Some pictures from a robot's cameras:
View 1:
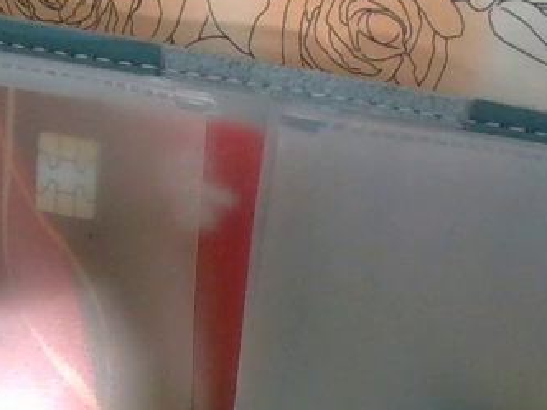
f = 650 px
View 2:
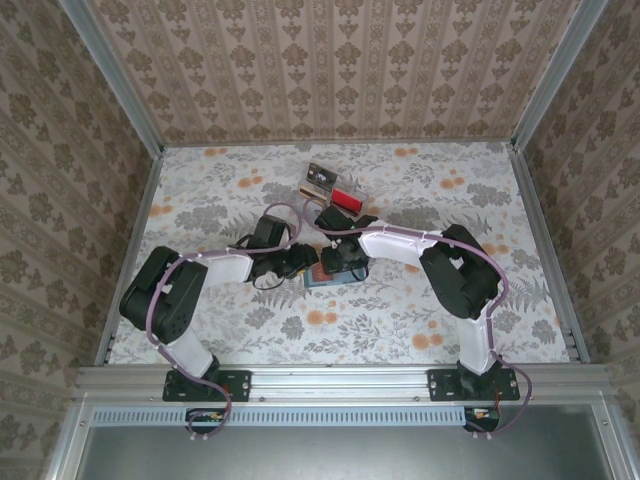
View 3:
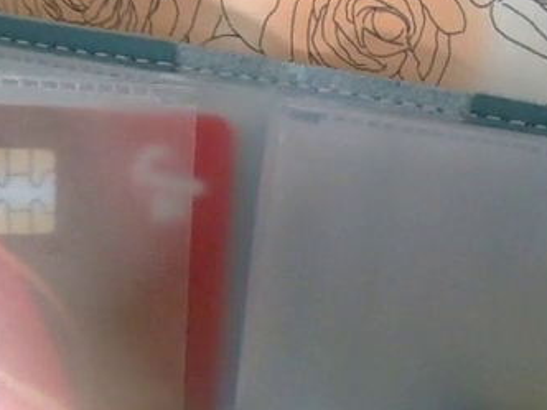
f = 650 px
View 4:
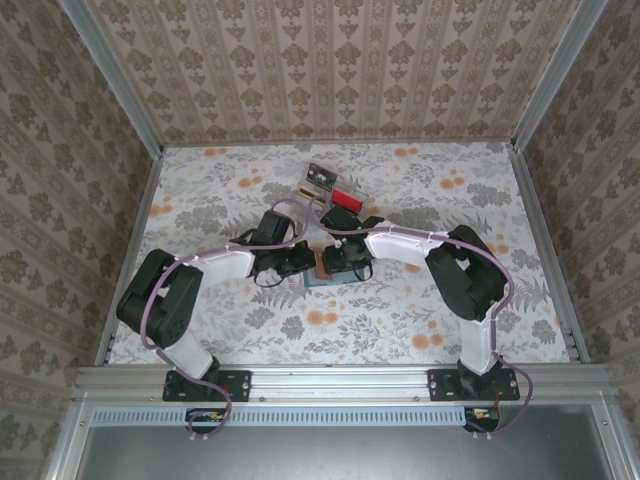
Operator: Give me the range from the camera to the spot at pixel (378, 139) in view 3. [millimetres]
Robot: 81 millimeters
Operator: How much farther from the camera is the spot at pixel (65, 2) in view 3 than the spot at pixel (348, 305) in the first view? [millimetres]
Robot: 20 millimeters
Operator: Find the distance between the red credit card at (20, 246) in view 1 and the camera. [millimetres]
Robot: 92 millimeters
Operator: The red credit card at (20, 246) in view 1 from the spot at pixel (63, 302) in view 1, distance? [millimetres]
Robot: 10 millimeters
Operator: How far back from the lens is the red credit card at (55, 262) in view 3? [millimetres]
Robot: 91 millimeters
